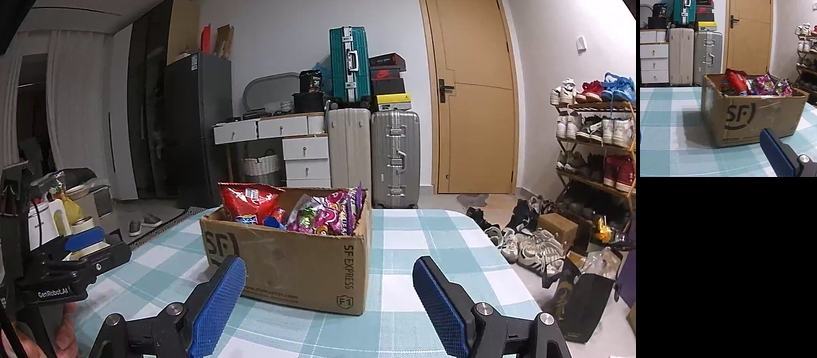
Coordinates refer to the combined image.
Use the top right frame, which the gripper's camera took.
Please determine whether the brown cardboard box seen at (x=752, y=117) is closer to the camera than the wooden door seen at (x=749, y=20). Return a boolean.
True

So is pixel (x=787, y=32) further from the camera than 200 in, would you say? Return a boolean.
False

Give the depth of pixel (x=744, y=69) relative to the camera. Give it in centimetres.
261.4

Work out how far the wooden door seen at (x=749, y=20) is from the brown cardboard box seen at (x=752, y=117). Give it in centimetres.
245.9

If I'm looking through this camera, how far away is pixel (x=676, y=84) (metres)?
1.726

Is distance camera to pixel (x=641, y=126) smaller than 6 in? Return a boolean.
False

